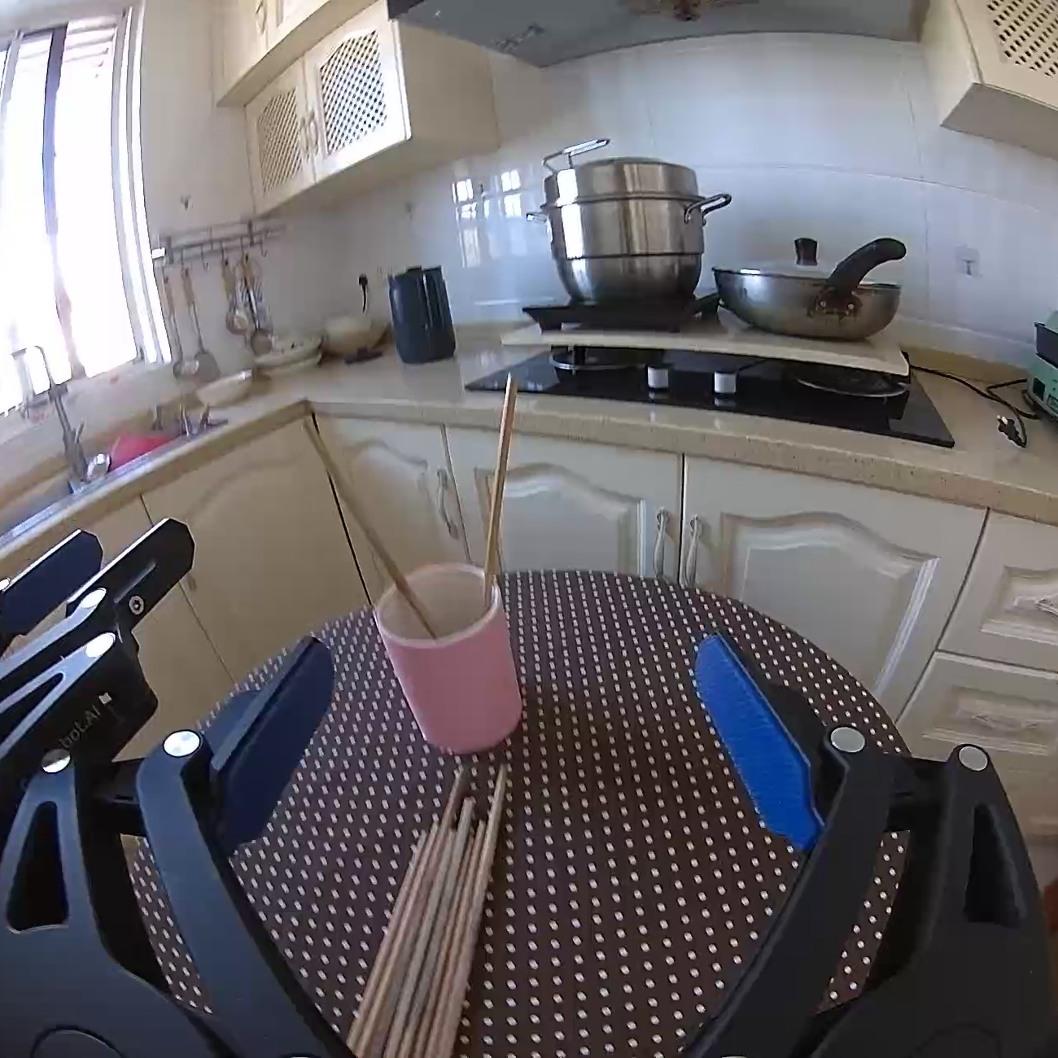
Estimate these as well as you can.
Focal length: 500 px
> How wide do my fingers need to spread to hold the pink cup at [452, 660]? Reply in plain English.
In reality, the pink cup at [452, 660] is 7.8 cm wide.
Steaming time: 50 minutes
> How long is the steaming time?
50 minutes.
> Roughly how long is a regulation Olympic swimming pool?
An Olympic swimming pool is 50 metres long.
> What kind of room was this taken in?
A home kitchen.
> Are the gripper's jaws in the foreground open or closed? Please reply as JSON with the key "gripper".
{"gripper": "open"}
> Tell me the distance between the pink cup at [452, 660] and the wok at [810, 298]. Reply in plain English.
distance from the pink cup at [452, 660] to the wok at [810, 298] is roughly 62.4 cm
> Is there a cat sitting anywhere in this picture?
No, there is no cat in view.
